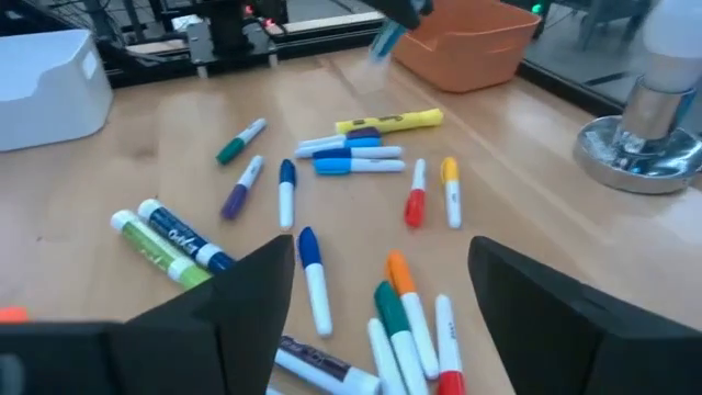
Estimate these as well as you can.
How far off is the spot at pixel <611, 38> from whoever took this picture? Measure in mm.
I'd estimate 2912 mm.
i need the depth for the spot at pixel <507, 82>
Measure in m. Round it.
The depth is 0.49 m.
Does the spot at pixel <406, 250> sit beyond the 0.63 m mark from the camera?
no
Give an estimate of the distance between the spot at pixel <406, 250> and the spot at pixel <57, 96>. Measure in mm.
The distance is about 395 mm.
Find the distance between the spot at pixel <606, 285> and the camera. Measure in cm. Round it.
24 cm or so.
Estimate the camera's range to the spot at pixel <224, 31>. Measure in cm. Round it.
The camera is 53 cm from the spot at pixel <224, 31>.
